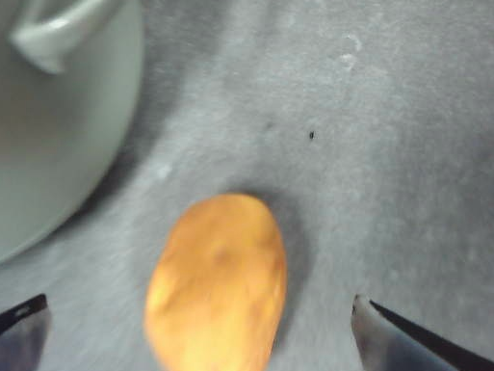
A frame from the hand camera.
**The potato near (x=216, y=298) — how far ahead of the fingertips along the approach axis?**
3.9 centimeters

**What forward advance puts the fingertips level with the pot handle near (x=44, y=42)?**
4.8 centimeters

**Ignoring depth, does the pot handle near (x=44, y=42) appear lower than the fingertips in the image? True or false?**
False

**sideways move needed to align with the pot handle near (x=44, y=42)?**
Left 5.4 centimeters

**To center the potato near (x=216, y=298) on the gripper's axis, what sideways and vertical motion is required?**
Right 0.6 centimeters, down 2.1 centimeters

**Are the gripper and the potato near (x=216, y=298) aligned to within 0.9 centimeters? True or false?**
False

